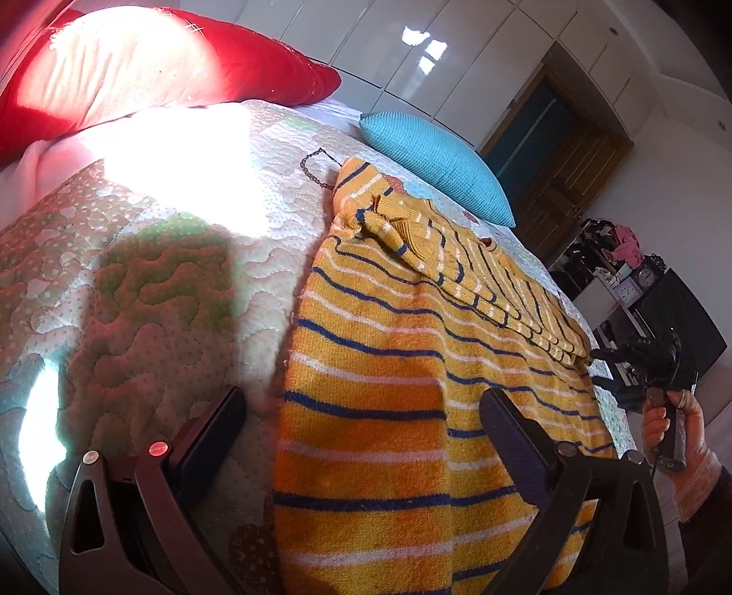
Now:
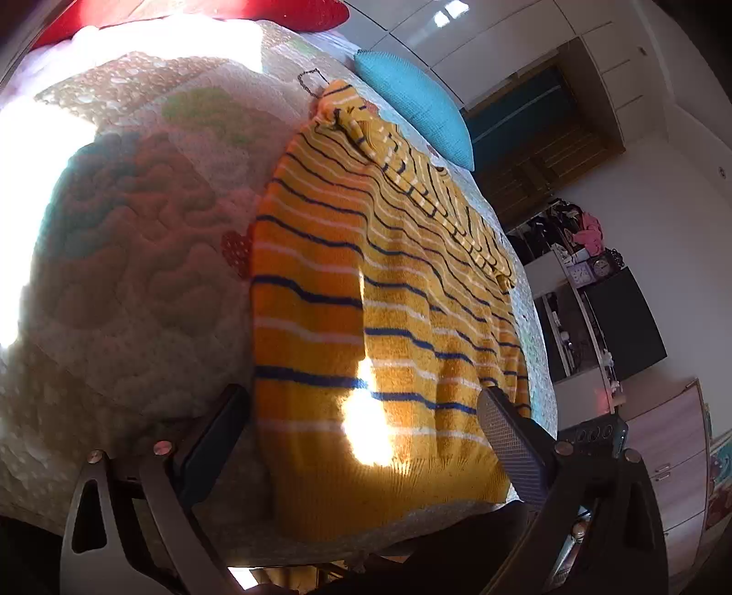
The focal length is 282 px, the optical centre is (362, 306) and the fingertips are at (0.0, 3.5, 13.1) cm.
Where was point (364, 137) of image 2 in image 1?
[405, 244]
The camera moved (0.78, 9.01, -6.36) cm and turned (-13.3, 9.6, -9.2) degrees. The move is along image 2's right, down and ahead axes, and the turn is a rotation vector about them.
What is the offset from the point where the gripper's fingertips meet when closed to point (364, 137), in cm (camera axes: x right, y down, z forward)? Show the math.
Same point in image 1: (405, 244)
Lens distortion: too large to triangulate
Depth ≈ 27.6 cm
Right of the camera ≈ 0.2 cm
Down from the camera ≈ -18.9 cm
Offset = (right, down, depth) − fingertips = (0.2, -18.9, 27.6) − (0.0, 3.5, 13.1) = (0.2, -22.4, 14.5) cm
Between the fingers? no
